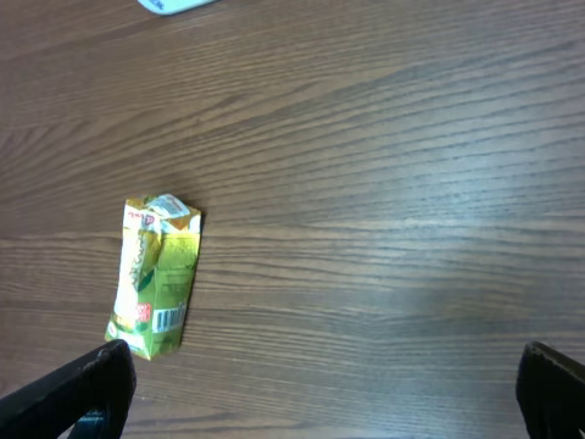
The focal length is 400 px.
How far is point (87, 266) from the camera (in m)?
0.406
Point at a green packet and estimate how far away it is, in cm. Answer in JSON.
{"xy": [161, 223], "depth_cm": 33.6}
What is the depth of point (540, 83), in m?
0.277
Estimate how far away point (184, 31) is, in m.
0.379
